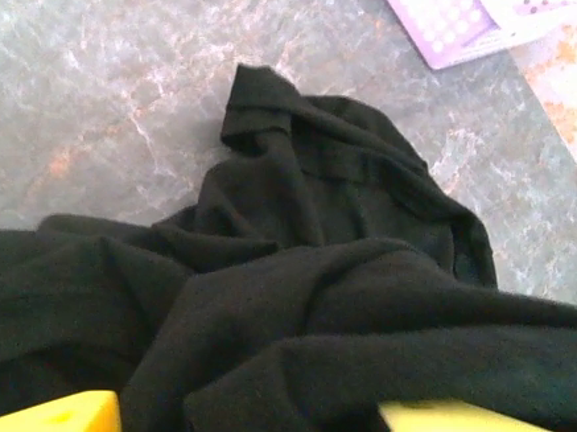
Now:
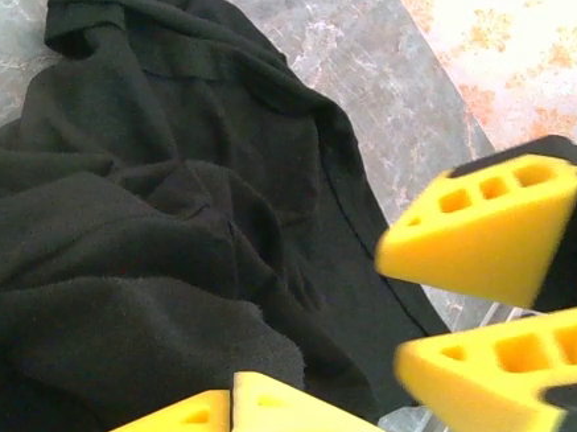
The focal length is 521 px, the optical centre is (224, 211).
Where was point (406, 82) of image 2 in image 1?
[545, 193]
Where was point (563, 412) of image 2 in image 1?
out of view
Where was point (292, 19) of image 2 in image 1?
[434, 125]
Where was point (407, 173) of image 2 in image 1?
[541, 287]
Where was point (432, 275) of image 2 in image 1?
out of view
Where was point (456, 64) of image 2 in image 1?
out of view
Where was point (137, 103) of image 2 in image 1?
[295, 200]
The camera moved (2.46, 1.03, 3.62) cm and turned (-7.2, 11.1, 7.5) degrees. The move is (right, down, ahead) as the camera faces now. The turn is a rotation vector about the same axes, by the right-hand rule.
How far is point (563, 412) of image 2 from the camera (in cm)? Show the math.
In image 1: out of view, so can't triangulate
Depth by eye ≈ 10.9 cm
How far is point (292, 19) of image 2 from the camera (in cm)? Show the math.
In image 1: (434, 125)
Lens distortion: small
Without the rotation = (434, 125) rotated by (7.2, -11.1, -7.5) degrees = (312, 43)
Shift in y = 43 − 19 = 24 px
Pixels from centre = 43 − 211 = -168 px
Depth = (focal length × move down − pixels from centre × move ahead) ÷ shift = (521 × 1.03 − (-168) × 3.62) ÷ 24 = (536.63 − (-608.16)) ÷ 24 = 1144.79 ÷ 24 = 47.7 cm
